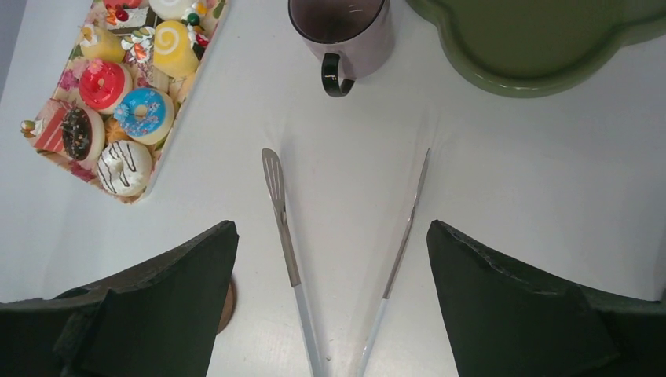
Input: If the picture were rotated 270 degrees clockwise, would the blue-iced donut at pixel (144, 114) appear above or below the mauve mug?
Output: Below.
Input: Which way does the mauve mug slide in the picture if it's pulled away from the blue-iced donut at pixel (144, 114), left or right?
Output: Right.
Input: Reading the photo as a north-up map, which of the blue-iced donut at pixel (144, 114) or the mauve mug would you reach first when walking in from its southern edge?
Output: The blue-iced donut.
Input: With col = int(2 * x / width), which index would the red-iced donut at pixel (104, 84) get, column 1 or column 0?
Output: Column 0.
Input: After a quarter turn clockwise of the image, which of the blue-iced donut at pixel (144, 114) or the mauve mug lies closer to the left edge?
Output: The blue-iced donut.
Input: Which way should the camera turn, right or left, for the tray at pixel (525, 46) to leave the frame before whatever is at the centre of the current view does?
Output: Left.
